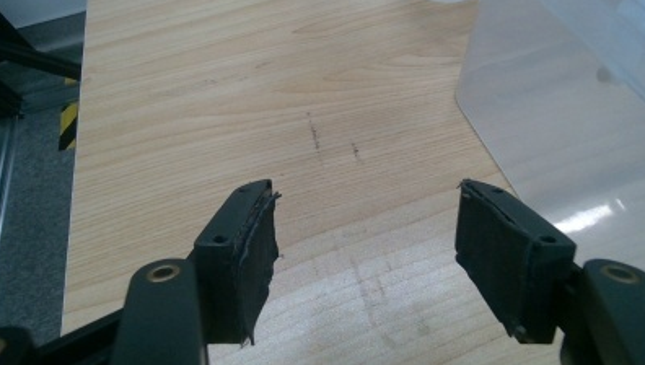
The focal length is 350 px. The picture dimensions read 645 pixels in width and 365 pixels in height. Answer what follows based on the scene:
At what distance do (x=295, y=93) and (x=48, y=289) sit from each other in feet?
2.968

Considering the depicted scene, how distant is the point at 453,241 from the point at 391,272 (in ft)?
0.116

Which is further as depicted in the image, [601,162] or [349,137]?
[349,137]

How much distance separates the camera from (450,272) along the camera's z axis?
16.9cm

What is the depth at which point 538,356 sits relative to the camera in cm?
14.8

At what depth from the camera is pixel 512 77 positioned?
0.525 ft

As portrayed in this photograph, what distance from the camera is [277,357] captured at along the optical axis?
0.522ft

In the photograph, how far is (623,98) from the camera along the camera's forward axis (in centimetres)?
10.9

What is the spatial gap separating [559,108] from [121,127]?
0.249 m

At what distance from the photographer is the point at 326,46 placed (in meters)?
0.256

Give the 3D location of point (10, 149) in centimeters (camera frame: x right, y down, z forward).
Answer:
(-90.7, -9.7, 104.0)

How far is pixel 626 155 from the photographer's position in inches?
4.52

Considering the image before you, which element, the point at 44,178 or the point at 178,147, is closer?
the point at 178,147

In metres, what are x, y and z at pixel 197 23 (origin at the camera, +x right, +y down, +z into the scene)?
(-0.099, -0.127, 0.284)

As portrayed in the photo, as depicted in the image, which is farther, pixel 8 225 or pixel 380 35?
pixel 8 225

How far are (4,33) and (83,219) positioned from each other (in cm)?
114.3

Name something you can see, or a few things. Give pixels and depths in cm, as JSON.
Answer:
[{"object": "case", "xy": [572, 113], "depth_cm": 13.1}]

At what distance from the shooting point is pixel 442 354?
152 mm
